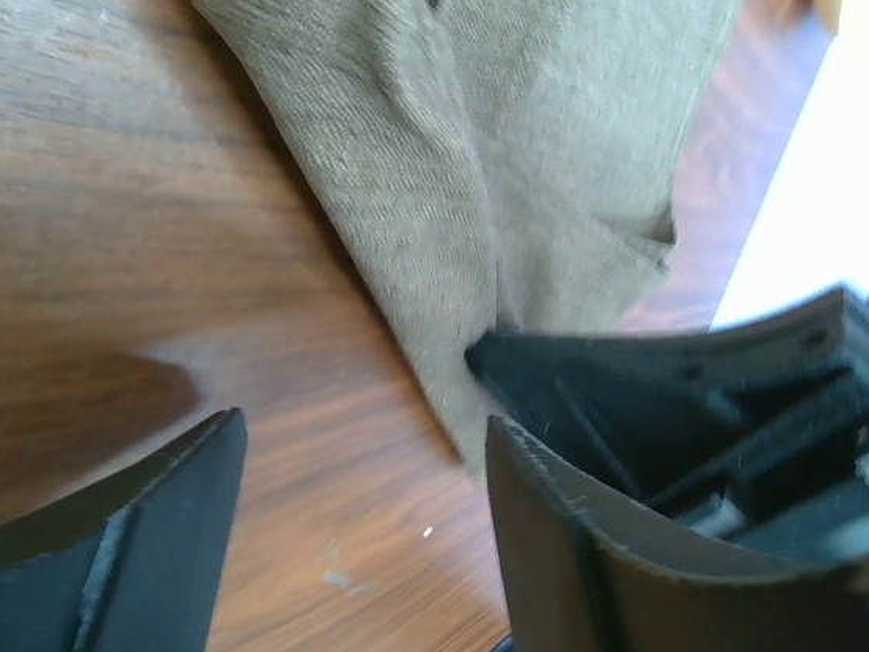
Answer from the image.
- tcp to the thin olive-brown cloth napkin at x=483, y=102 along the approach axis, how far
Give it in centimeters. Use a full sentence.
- The forward offset of the thin olive-brown cloth napkin at x=483, y=102 from the gripper's fingertips along the tool axis is 9.5 cm.
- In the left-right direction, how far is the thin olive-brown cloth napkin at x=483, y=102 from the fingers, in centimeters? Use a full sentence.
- The side offset from the fingertips to the thin olive-brown cloth napkin at x=483, y=102 works out to 3.5 cm to the right.
